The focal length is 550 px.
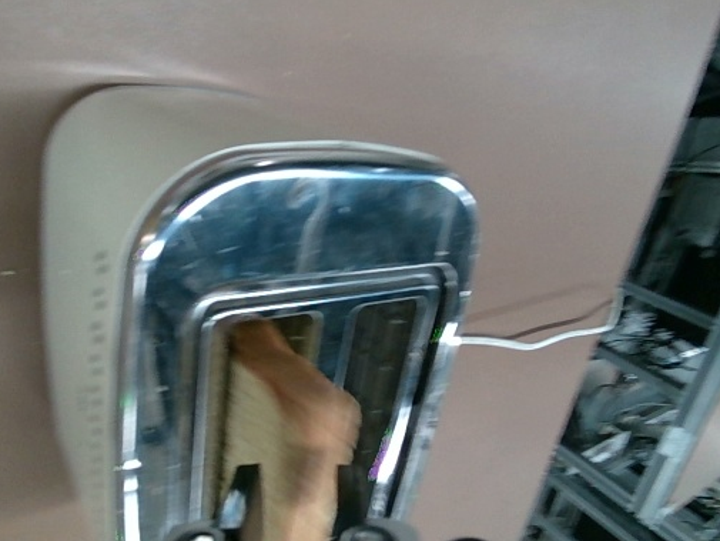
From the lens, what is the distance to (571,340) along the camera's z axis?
709mm

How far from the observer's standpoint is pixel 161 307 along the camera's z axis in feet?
0.518

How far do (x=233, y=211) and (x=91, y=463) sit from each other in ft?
0.371

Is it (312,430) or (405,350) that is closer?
(312,430)

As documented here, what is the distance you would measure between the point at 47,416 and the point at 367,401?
0.222 meters

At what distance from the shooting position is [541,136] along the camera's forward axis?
1.696 ft

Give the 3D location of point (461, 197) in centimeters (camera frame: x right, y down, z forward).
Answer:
(3.9, -2.8, 21.8)

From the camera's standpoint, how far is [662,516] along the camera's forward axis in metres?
1.365

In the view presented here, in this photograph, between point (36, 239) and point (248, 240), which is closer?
point (248, 240)

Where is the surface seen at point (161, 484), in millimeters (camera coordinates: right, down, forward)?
(-68, 73, 181)

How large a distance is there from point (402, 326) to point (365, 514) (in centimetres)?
10.7

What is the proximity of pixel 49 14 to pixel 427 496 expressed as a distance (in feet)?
1.971

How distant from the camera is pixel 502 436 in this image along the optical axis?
0.703 metres

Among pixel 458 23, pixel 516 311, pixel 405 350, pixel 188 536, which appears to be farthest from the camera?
pixel 516 311

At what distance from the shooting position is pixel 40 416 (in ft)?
1.095

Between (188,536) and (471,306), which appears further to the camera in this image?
(471,306)

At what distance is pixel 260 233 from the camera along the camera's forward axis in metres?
0.168

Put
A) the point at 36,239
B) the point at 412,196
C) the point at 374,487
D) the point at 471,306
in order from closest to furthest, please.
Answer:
the point at 412,196, the point at 374,487, the point at 36,239, the point at 471,306

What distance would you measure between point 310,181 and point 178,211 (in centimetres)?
4.2

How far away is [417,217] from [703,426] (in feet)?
4.360

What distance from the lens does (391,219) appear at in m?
0.198

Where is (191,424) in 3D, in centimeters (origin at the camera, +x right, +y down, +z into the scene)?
(-5.6, 5.1, 17.8)

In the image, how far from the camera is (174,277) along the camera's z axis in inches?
6.19
